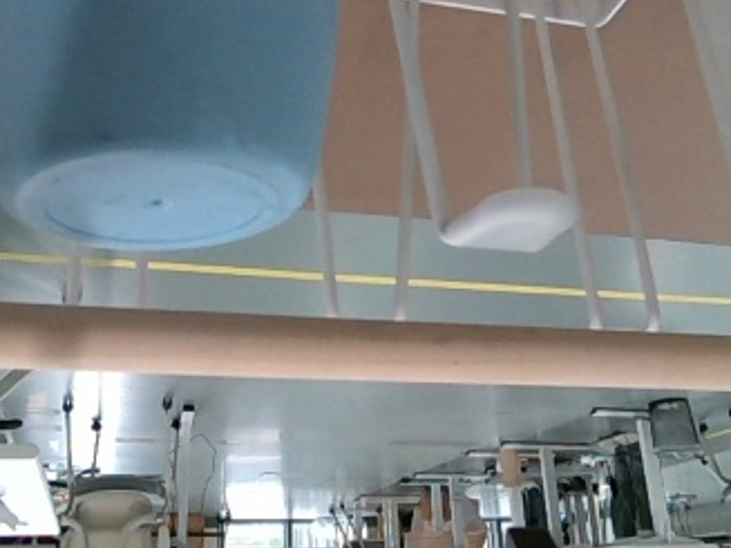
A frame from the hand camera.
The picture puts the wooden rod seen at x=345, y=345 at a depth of eight inches.
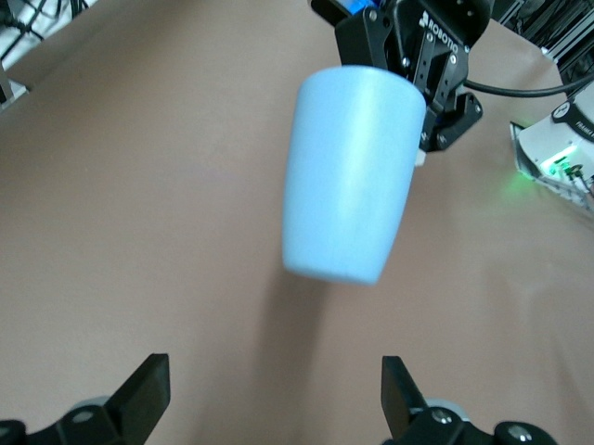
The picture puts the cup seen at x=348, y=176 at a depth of seven inches.
